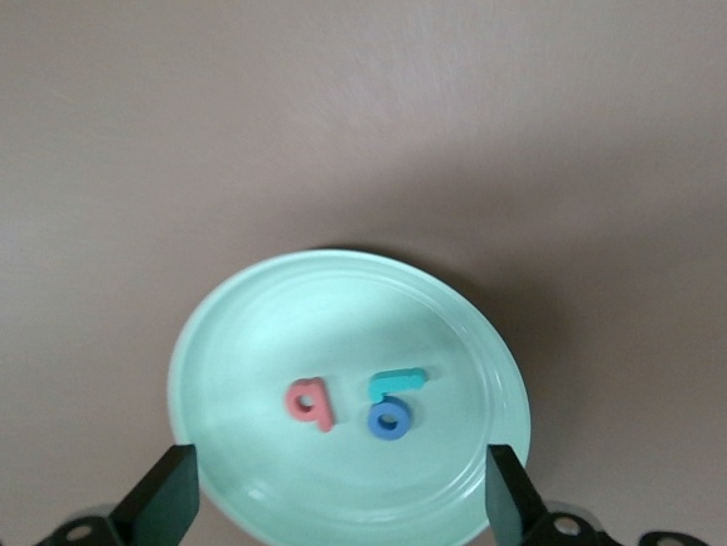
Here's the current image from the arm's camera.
the point at [578, 344] z distance from camera: 25.9 centimeters
camera depth of the point at [544, 324]: 25.9 centimeters
the point at [544, 324] / the point at [411, 141] distance: 11.9 centimeters
the green plate at [347, 291] depth (from camera): 26.0 centimeters
sensor-to-point at [582, 351] distance: 26.0 centimeters
